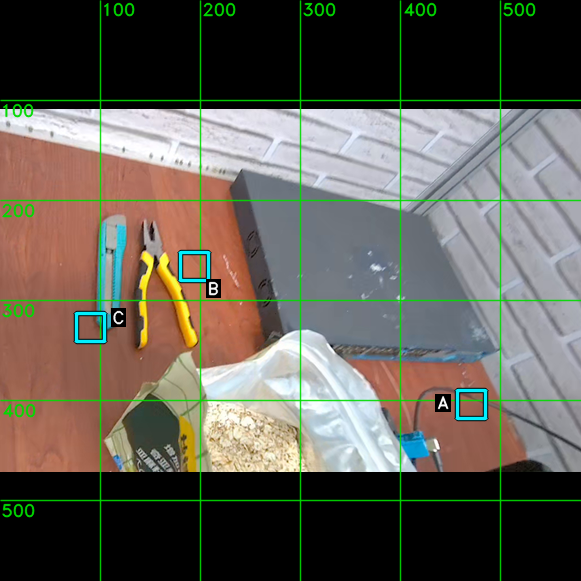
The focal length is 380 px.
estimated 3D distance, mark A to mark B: 51 cm.
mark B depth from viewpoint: 52 cm.
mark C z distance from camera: 39 cm.
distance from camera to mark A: 71 cm.
